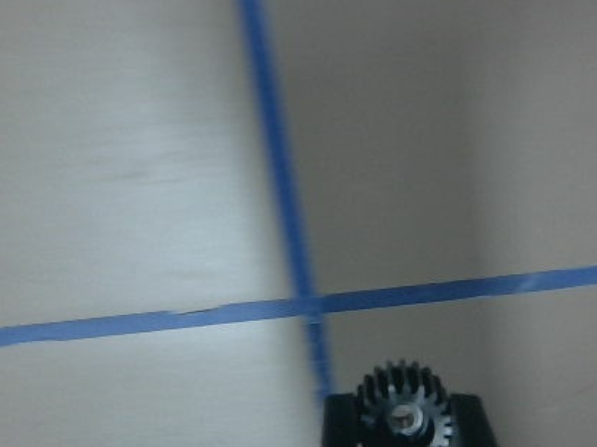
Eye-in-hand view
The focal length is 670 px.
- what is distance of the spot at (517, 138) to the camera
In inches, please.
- 11.2 inches.
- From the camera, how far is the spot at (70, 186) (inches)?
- I'd say 12.0 inches.
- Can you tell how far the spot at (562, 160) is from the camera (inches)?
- The depth is 11.4 inches.
